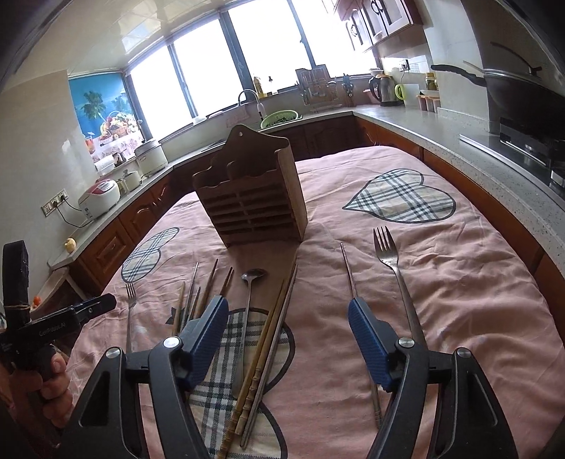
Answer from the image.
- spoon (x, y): (x=247, y=303)
